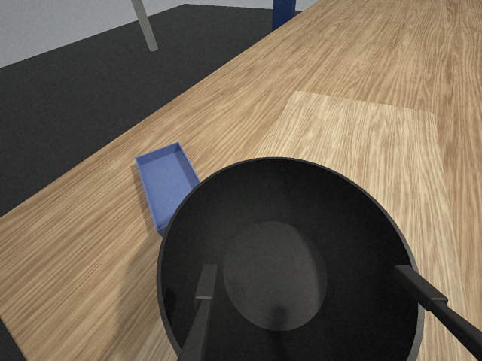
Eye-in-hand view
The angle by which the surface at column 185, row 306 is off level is 66°.
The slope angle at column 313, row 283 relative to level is 0°.
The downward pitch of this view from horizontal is 51°.
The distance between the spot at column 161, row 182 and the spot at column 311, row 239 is 0.188 metres.
